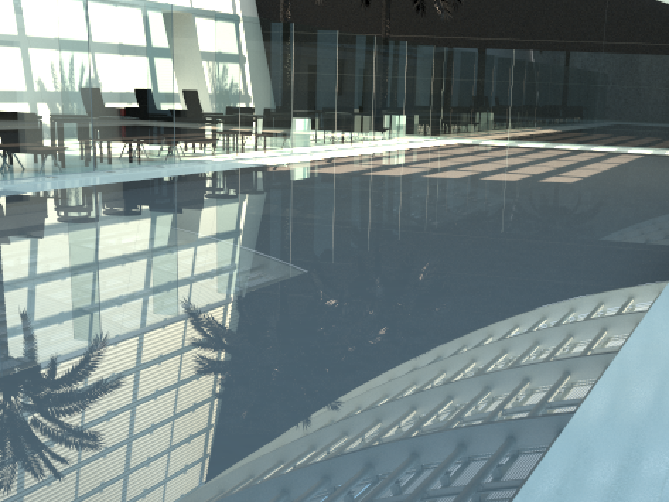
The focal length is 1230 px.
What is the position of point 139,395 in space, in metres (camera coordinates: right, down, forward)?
(-0.99, 0.72, 6.32)

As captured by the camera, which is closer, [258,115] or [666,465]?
[666,465]

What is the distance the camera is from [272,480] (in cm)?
496

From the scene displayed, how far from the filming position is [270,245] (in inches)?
494

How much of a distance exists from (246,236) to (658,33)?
28712 millimetres

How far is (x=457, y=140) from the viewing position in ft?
129

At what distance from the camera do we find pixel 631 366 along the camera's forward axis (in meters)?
7.33

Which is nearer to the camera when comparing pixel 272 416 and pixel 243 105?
pixel 272 416

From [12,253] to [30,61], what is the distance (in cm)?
819

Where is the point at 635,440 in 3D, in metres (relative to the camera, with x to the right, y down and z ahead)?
(1.40, 0.86, 5.65)

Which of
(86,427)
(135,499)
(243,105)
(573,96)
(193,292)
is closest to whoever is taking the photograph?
(135,499)

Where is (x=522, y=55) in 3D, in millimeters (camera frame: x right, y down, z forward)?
(5701, -5729, 39238)

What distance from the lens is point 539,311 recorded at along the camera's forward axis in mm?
9210

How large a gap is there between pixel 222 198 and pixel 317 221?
109 inches

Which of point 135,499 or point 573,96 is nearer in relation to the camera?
point 135,499

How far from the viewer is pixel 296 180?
2115cm

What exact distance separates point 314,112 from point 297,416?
79.1ft

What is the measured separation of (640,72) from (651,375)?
3235 centimetres

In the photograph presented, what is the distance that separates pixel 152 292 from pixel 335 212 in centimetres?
669

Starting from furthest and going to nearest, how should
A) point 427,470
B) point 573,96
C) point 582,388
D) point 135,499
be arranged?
point 573,96, point 582,388, point 427,470, point 135,499

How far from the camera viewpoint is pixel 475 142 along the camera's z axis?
39.1 meters

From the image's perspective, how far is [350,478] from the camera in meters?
5.01

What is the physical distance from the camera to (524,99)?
3932 centimetres
